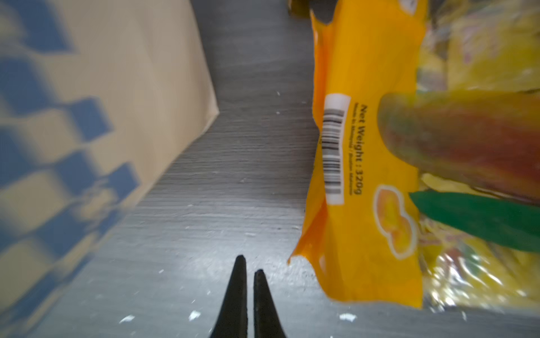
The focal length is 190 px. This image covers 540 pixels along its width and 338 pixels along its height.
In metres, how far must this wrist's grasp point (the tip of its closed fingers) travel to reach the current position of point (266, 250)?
0.07

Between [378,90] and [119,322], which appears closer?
[378,90]

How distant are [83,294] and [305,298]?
9.11 inches

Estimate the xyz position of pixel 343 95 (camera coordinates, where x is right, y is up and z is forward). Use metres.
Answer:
(0.036, 0.030, 0.082)

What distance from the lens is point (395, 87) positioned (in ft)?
0.29

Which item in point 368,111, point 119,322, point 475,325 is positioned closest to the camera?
point 368,111

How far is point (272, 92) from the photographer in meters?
0.15

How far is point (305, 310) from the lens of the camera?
15.9 cm

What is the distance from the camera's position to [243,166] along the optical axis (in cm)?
15.9

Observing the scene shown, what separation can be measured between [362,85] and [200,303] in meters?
0.20

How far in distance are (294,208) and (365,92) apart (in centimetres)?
9.5

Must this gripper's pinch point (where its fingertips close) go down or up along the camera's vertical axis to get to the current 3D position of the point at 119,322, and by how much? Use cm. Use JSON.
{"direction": "down", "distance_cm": 9.6}

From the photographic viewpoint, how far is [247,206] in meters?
0.16

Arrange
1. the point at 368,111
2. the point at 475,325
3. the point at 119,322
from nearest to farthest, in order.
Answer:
the point at 368,111 → the point at 475,325 → the point at 119,322

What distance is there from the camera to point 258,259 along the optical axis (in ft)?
0.53

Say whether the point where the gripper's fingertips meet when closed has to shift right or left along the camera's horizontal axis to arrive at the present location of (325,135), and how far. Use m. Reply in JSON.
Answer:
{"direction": "right", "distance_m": 0.028}

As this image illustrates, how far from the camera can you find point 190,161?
0.550 feet

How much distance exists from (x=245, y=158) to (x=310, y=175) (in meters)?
0.06

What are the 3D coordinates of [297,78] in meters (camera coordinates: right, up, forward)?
(0.028, 0.066, 0.146)

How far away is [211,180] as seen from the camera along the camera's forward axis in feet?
0.54

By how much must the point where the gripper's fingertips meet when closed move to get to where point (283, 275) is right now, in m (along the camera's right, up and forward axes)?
(0.018, -0.033, 0.065)

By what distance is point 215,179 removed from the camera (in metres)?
0.17

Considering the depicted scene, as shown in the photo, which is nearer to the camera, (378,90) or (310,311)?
(378,90)

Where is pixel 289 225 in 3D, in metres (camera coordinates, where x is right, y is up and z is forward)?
(0.024, -0.042, 0.156)

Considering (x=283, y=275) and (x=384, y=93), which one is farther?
(x=283, y=275)

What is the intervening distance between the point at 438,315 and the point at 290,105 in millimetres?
184

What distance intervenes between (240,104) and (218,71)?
1.23 inches
